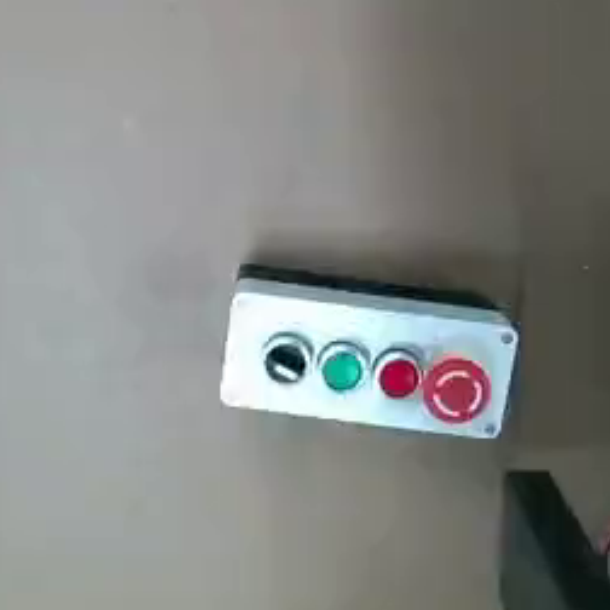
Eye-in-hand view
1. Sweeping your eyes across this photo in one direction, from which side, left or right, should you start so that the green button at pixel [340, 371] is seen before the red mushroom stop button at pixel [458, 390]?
left
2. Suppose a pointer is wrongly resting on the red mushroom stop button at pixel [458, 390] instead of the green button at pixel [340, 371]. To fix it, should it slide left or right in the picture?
left
